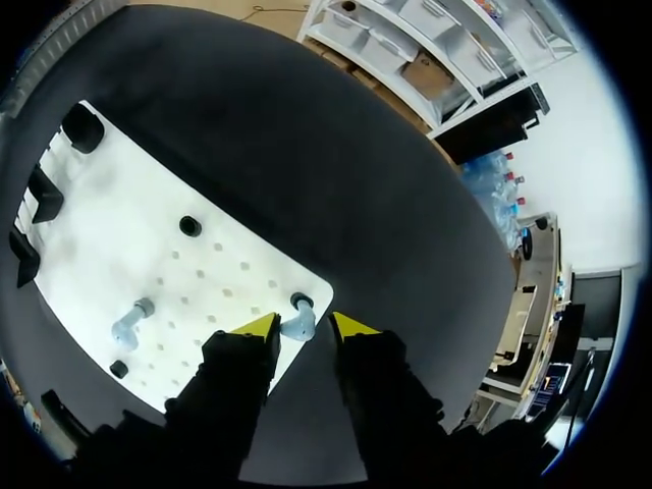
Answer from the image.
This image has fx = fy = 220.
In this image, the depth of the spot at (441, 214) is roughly 0.20 m.
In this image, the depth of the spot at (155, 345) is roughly 0.10 m.
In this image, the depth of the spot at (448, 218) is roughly 0.20 m.
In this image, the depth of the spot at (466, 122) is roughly 1.01 m.
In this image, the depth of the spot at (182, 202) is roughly 0.11 m.
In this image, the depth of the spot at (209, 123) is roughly 0.13 m.
